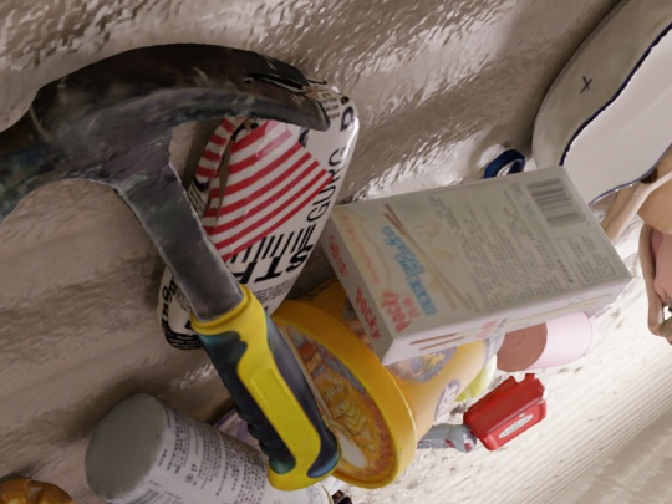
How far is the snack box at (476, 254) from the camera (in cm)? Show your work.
Edge pixels: (341, 287), (600, 222)
Physical size across the view ~ 14.4 cm
Apparent size = sqrt((600 - 341)**2 + (287 - 222)**2) = 267 px
Focal length ~ 1140 px
Depth = focal length * physical size / apparent size = 1140 * 14.4 / 267 = 61.5 cm
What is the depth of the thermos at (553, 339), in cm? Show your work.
Edge pixels: (496, 358), (598, 332)
Physical size across the view ~ 9.6 cm
Apparent size = sqrt((598 - 496)**2 + (358 - 332)**2) = 105 px
Depth = focal length * physical size / apparent size = 1140 * 9.6 / 105 = 104.2 cm
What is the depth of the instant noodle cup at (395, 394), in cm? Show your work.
Edge pixels: (479, 339), (364, 487)
Physical size across the view ~ 10.8 cm
Apparent size = sqrt((479 - 364)**2 + (487 - 339)**2) = 187 px
Depth = focal length * physical size / apparent size = 1140 * 10.8 / 187 = 65.8 cm
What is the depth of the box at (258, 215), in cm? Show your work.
Edge pixels: (311, 82), (193, 349)
Physical size across the view ~ 12.7 cm
Apparent size = sqrt((311 - 193)**2 + (349 - 82)**2) = 292 px
Depth = focal length * physical size / apparent size = 1140 * 12.7 / 292 = 49.6 cm
